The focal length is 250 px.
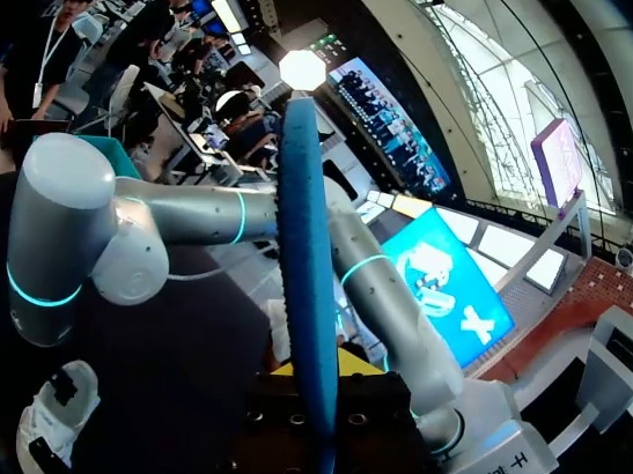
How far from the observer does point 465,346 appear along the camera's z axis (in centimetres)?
128.6

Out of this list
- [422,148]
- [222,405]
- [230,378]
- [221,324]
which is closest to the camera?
[222,405]

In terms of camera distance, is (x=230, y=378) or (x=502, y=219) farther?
(x=502, y=219)

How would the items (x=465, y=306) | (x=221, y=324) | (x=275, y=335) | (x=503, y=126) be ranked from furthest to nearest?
(x=503, y=126), (x=465, y=306), (x=275, y=335), (x=221, y=324)

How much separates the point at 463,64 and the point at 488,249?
11.961 ft

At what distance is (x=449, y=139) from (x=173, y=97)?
5634mm

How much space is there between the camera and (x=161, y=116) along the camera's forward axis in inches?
90.89

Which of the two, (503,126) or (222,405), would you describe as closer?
(222,405)

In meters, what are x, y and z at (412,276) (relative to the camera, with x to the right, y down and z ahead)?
(0.627, 0.256, 1.501)

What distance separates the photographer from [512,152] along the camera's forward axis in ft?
11.581

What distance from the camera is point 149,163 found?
6.601 feet

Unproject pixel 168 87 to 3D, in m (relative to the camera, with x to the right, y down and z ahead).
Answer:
(-1.713, -1.744, 2.036)

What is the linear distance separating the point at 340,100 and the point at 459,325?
6303 mm

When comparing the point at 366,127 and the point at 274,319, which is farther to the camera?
the point at 366,127

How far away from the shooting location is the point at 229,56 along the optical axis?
5.557 metres

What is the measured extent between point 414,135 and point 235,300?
627.9 centimetres

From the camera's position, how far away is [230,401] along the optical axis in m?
0.540

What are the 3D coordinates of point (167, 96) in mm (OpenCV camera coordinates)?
(-1333, -1265, 1608)

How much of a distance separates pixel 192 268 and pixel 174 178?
6.106 ft

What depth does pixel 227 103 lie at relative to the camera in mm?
3318

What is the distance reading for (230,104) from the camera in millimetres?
3352

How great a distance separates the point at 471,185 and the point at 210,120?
5842 millimetres

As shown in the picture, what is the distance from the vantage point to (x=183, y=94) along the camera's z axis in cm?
168.3
